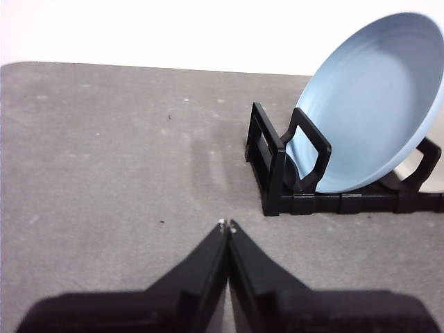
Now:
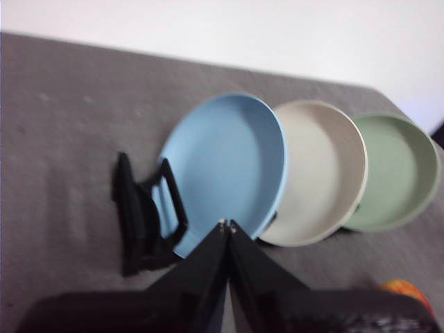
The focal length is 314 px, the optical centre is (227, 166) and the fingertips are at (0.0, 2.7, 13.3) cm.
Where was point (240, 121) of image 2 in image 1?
[382, 55]
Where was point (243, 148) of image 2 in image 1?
[390, 79]
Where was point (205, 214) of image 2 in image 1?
[346, 158]
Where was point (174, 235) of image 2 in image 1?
[315, 169]
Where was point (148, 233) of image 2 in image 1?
[285, 177]
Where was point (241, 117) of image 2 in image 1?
[383, 50]
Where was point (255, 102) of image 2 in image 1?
[406, 17]
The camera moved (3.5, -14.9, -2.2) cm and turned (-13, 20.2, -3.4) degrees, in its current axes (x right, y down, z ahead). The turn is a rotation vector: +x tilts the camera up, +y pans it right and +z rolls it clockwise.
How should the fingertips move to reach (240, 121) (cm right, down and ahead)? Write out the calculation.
Same point in image 1: (382, 55)
Lens distortion: small
Without the rotation = (382, 55) rotated by (13, -20.2, 3.4) degrees = (277, -10)
Parallax in y = -10 − 121 = -131 px
Pixels from centre = -10 − 166 = -176 px
Depth = (focal length × move down − pixels from centre × move ahead) ÷ parallax = (314 × (-14.9) − (-176) × (-2.2)) ÷ (-131) = (-4678.6 − 387.2) ÷ (-131) = -5065.8 ÷ (-131) = 38.7 cm
Right of the camera = (x − centre x) × depth ÷ focal length = (240 − 227) × 38.7 ÷ 314 = 1.6 cm
Down from the camera = (y − centre y) × depth ÷ focal length = (121 − 166) × 38.7 ÷ 314 = -5.5 cm
Offset = (right, down, depth) − fingertips = (1.6, -5.5, 38.7) − (0.0, 2.7, 13.3) = (1.6, -8.2, 25.4) cm
If I closed now, would that point be between the fingertips? no
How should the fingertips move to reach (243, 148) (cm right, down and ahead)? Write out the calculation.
Same point in image 1: (390, 79)
Lens distortion: small
Without the rotation = (390, 79) rotated by (13, -20.2, 3.4) degrees = (281, 17)
Parallax in y = 17 − 148 = -131 px
Pixels from centre = 17 − 166 = -149 px
Depth = (focal length × move down − pixels from centre × move ahead) ÷ parallax = (314 × (-14.9) − (-149) × (-2.2)) ÷ (-131) = (-4678.6 − 327.8) ÷ (-131) = -5006.4 ÷ (-131) = 38.2 cm
Right of the camera = (x − centre x) × depth ÷ focal length = (243 − 227) × 38.2 ÷ 314 = 1.9 cm
Down from the camera = (y − centre y) × depth ÷ focal length = (148 − 166) × 38.2 ÷ 314 = -2.2 cm
Offset = (right, down, depth) − fingertips = (1.9, -2.2, 38.2) − (0.0, 2.7, 13.3) = (1.9, -4.9, 24.9) cm
If I closed now, would that point be between the fingertips? no
